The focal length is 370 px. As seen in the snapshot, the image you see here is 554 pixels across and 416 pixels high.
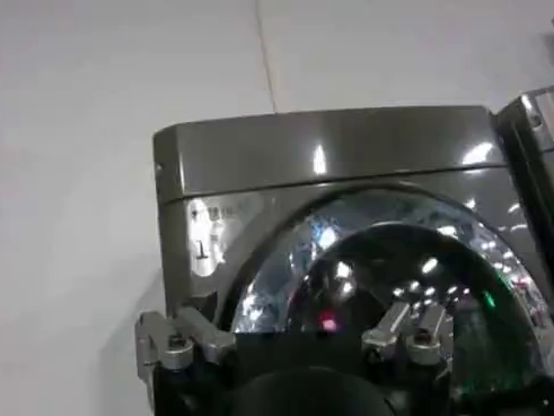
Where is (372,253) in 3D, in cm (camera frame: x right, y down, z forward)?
(16.6, 7.9, 64.6)

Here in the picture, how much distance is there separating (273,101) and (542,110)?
1028 mm

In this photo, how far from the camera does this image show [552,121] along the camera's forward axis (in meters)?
0.770

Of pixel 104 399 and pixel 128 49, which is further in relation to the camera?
pixel 128 49

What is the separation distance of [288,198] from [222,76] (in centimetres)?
115.8

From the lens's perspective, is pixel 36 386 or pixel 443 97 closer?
pixel 36 386

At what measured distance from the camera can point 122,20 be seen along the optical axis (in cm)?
160.5

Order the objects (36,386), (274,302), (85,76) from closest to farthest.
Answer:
1. (274,302)
2. (36,386)
3. (85,76)

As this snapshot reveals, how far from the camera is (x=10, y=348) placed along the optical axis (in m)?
1.093

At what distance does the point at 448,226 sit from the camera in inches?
25.11

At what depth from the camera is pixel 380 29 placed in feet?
6.147

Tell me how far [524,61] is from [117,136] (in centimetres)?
207.7

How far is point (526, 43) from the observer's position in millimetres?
2051

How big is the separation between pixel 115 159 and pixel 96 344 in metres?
0.645

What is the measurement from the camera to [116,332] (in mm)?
1168

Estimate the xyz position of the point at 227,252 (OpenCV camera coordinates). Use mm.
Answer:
(-77, 69, 573)

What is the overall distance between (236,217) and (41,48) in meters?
1.419

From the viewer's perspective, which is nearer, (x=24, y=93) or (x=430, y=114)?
(x=430, y=114)

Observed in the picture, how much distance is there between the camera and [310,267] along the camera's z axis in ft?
1.945

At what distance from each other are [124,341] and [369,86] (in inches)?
57.20

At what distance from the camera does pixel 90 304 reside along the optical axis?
1.185 meters

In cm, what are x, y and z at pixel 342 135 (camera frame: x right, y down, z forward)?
(11.4, -12.7, 65.6)

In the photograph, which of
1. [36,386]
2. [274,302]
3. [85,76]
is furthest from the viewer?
[85,76]
